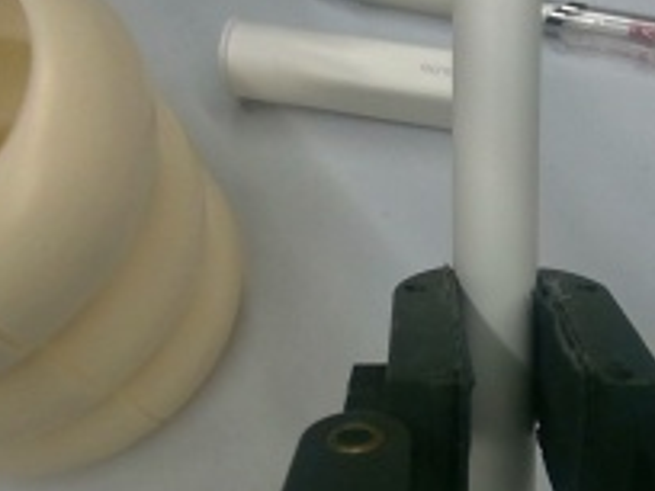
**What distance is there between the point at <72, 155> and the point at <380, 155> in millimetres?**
118 millimeters

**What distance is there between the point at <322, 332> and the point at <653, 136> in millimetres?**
123 millimeters

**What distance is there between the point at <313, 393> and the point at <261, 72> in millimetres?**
100 millimeters

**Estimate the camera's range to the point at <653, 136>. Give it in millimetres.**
215 millimeters

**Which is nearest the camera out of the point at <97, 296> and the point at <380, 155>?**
the point at <97, 296>

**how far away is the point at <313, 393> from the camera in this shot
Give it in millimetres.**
199 millimeters

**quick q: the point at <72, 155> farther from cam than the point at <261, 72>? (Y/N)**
N

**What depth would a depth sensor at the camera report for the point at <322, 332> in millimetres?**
206 millimeters

